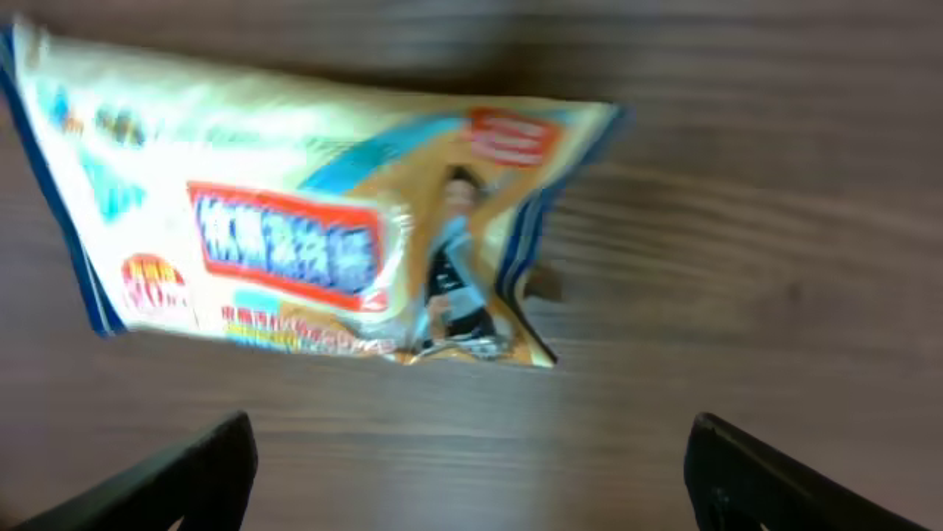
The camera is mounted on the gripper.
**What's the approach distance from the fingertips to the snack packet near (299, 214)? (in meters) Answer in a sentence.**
The approach depth from the fingertips to the snack packet near (299, 214) is about 0.082 m.

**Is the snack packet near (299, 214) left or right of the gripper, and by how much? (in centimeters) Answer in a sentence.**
The side-to-side move that centers the gripper on the snack packet near (299, 214) is 5.7 cm left.

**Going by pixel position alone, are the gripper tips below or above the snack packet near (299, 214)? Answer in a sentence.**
In the picture, the gripper tips are below the snack packet near (299, 214).

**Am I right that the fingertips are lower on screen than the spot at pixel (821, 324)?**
Yes.

